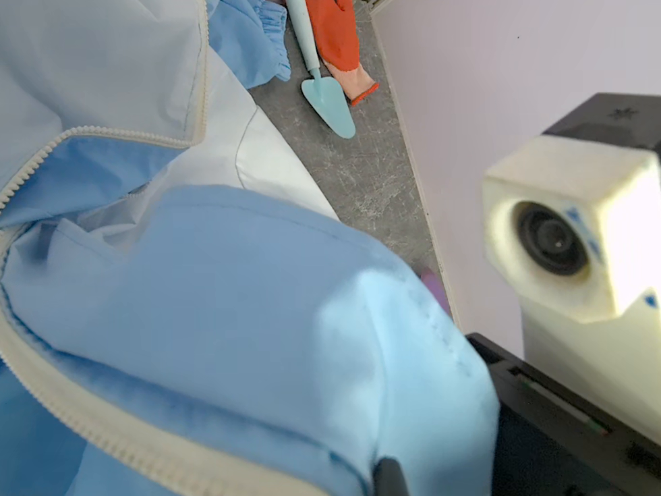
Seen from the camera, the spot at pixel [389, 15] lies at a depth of 75.0 cm.
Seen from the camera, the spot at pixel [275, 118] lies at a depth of 55.5 cm.
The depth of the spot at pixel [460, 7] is 66.2 cm.
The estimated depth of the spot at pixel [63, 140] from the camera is 31.0 cm.
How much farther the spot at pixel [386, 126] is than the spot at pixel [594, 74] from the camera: 14.0 cm.
